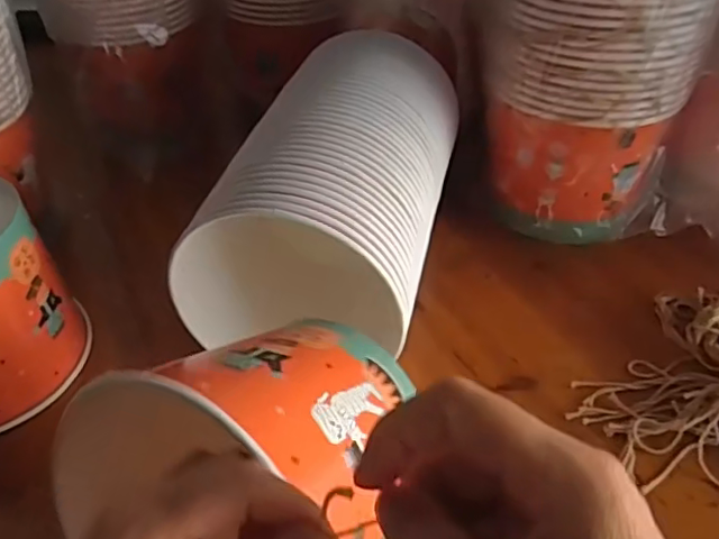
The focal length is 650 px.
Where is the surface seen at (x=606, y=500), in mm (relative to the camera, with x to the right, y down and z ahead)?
(61, 57, 165)

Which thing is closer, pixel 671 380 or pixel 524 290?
pixel 671 380

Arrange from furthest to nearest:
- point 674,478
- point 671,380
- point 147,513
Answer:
point 671,380
point 674,478
point 147,513

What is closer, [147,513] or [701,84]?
[147,513]

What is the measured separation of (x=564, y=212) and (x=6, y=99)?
0.488 metres

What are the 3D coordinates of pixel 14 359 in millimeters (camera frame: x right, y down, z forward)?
(-244, 64, 446)

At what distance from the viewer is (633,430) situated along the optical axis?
0.458m

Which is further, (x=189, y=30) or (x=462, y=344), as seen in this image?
(x=189, y=30)

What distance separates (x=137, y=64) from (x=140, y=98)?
34 millimetres

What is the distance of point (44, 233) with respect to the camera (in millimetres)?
615

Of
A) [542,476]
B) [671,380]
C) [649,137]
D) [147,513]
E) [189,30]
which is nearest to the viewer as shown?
[542,476]

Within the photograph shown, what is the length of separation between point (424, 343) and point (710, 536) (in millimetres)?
223

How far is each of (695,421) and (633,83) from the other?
9.53 inches

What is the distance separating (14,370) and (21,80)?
0.258 metres

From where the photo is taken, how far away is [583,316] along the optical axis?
1.821ft

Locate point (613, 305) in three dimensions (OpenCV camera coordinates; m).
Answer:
(0.214, 0.031, 0.565)

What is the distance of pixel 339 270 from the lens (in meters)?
0.507

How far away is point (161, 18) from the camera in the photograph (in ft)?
2.126

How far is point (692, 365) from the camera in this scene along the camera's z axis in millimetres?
506

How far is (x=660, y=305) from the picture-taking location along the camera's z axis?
21.61 inches

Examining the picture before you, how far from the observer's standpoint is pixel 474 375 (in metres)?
0.500

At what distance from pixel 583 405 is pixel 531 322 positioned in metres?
0.088

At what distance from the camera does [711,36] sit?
0.502 m
